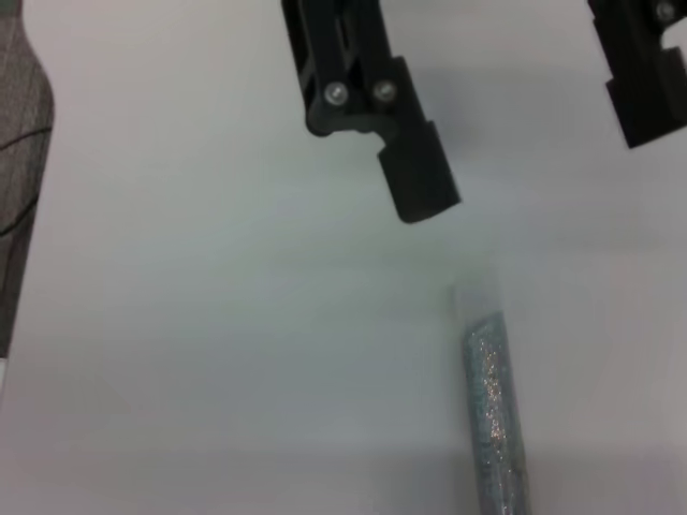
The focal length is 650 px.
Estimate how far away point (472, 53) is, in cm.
26.1
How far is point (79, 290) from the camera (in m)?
0.234
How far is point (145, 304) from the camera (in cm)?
23.0
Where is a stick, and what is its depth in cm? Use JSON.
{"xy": [493, 430], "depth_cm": 20.5}
